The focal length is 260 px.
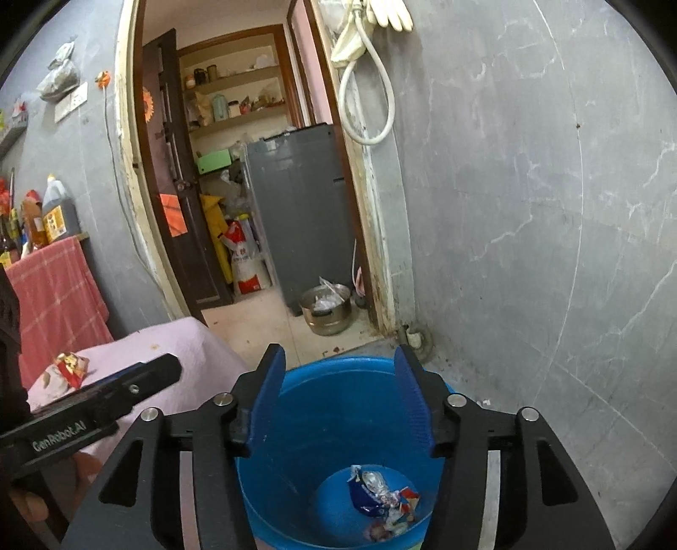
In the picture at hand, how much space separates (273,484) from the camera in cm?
26.7

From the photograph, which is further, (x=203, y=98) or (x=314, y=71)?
(x=203, y=98)

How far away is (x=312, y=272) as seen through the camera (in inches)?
48.99

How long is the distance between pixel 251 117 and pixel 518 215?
6.522 ft

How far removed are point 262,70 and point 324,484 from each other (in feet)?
7.86

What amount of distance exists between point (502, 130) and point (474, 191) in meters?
0.17

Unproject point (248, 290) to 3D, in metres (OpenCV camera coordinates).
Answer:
(-0.595, 0.059, 1.696)

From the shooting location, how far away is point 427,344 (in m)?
0.89

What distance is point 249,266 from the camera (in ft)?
5.43

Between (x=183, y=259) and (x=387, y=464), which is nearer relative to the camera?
(x=387, y=464)

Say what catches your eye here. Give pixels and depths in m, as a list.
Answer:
- steel pot (326,306): 1.104 m
- grey appliance (300,211): 1.131 m

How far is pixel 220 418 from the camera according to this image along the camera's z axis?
2.64 inches

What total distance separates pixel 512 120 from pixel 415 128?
34.2 centimetres

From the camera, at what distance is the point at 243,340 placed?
120.0cm

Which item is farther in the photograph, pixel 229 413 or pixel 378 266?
pixel 378 266

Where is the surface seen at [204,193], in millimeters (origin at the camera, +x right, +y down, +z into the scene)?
(-915, -619, 1567)

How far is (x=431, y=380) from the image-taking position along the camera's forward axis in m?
0.09

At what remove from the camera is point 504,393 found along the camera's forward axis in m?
0.55
